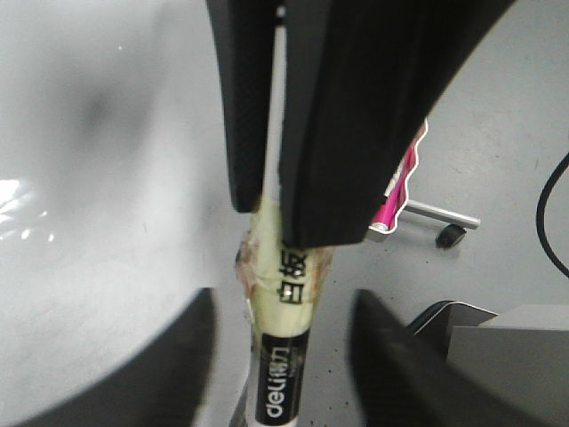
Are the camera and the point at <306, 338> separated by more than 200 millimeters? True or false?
false
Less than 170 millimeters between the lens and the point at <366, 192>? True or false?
true
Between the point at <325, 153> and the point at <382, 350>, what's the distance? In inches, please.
1.7 inches
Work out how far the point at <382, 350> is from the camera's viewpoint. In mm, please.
90 millimeters
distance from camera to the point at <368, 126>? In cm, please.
9.0 centimeters
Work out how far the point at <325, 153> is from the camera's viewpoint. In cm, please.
9.1 centimeters
